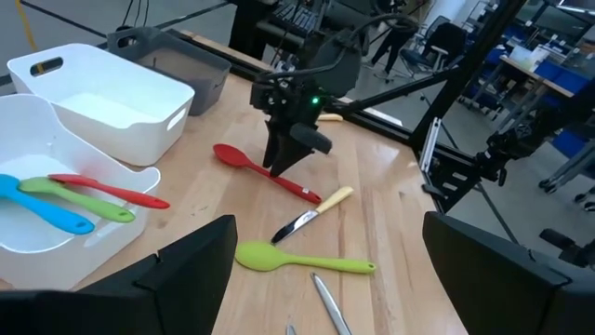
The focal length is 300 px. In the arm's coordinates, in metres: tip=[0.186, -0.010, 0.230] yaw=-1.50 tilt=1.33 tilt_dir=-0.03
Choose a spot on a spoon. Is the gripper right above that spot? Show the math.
Spoon: at (264, 172)
Where the gripper would land: below the picture
Error right in the picture ≈ 0.012 m
Error up in the picture ≈ 0.329 m
Picture right, in the arm's axes = (cos(yaw), sin(yaw)) = (cos(-1.50), sin(-1.50)) = (0.071, -0.997)
Picture up, in the arm's axes = (-sin(yaw), cos(yaw)) = (0.997, 0.071)
Move = error right * picture right + error up * picture up = 0.012 * (0.071, -0.997) + 0.329 * (0.997, 0.071) = (0.329, 0.011) m
Goal = tip + move = (0.186, -0.010) + (0.329, 0.011) = (0.515, 0.001) m
Distance to move = sqrt(0.329^2 + 0.011^2) = 0.329 m
Lined up (within 0.02 m)? 0.329 >= 0.02, so no
